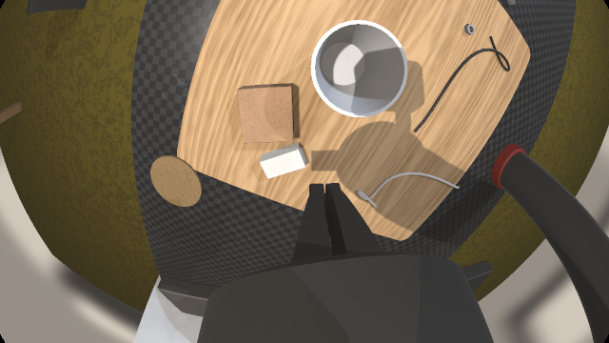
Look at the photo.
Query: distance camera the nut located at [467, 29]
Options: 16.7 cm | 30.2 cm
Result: 16.7 cm
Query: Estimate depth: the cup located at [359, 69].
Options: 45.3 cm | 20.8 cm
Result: 20.8 cm
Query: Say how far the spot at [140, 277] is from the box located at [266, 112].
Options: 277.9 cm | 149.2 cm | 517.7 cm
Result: 277.9 cm
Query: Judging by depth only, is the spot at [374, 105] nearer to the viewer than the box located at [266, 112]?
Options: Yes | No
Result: Yes
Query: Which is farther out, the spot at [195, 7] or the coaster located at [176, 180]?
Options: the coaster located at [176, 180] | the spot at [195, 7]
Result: the coaster located at [176, 180]
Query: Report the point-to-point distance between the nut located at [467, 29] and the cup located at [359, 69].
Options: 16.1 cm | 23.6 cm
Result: 16.1 cm
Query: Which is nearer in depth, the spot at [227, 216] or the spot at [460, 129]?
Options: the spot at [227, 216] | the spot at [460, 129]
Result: the spot at [460, 129]
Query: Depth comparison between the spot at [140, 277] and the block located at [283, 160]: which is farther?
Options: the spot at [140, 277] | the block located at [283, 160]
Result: the spot at [140, 277]
